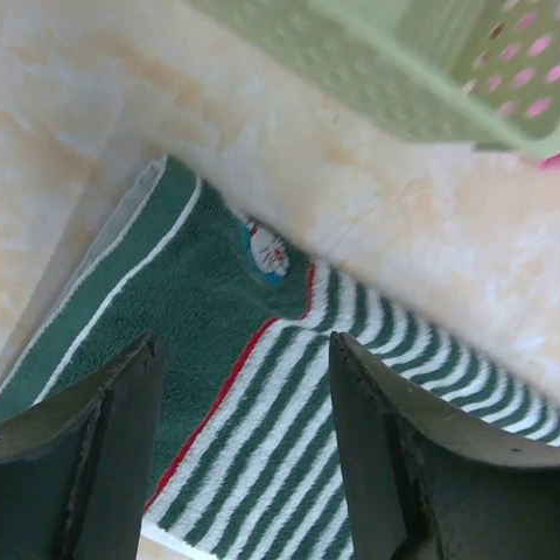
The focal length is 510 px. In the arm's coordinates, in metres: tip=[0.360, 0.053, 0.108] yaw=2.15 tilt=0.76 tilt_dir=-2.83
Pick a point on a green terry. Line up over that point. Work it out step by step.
Green terry: pixel (190, 274)
Spot straight below the gripper: (201, 297)
Offset right in the image ≈ -0.005 m
Offset up in the image ≈ 0.010 m
Image right, in the arm's axes = (cos(yaw), sin(yaw)) = (cos(2.15), sin(2.15)) = (-0.547, 0.837)
Image up, in the arm's axes = (-sin(yaw), cos(yaw)) = (-0.837, -0.547)
Move = offset right × image right + offset up × image up = -0.005 × (-0.547, 0.837) + 0.010 × (-0.837, -0.547) = (-0.006, -0.010) m
Target = tip + move = (0.360, 0.053) + (-0.006, -0.010) = (0.354, 0.043) m
Distance to move = √((-0.006)² + (-0.010)²) = 0.012 m
Already lined up (within 0.02 m)? 0.012 < 0.02, so yes
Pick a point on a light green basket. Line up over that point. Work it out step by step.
Light green basket: pixel (485, 72)
Spot straight below the gripper: (201, 297)
Offset right in the image ≈ 0.127 m
Offset up in the image ≈ 0.101 m
Image right, in the arm's axes = (cos(yaw), sin(yaw)) = (cos(2.15), sin(2.15)) = (-0.547, 0.837)
Image up, in the arm's axes = (-sin(yaw), cos(yaw)) = (-0.837, -0.547)
Move = offset right × image right + offset up × image up = 0.127 × (-0.547, 0.837) + 0.101 × (-0.837, -0.547) = (-0.154, 0.051) m
Target = tip + move = (0.360, 0.053) + (-0.154, 0.051) = (0.206, 0.104) m
Distance to move = √((-0.154)² + 0.051²) = 0.162 m
Already lined up (within 0.02 m)? 0.162 ≥ 0.02, so no
